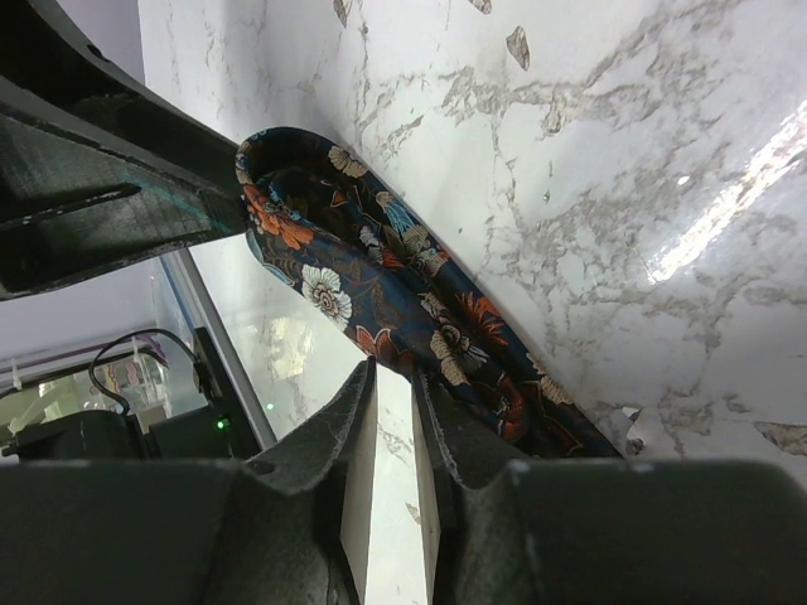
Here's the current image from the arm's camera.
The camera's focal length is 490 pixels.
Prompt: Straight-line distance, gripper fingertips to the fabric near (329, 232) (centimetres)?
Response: About 5.6 centimeters.

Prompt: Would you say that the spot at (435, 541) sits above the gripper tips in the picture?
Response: No.

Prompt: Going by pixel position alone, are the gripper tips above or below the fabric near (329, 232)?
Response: Below.

